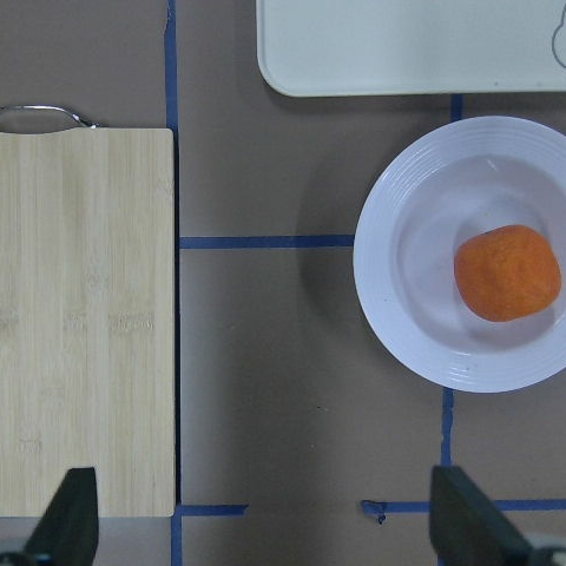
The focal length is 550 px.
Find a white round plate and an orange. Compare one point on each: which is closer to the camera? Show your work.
White round plate: pixel (479, 176), depth ≈ 44.6 cm
Orange: pixel (508, 276), depth ≈ 39.9 cm
Comparison: 39.9 < 44.6
Answer: orange
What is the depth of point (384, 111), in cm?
45.8
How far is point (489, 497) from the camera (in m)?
0.49
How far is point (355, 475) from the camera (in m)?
0.48
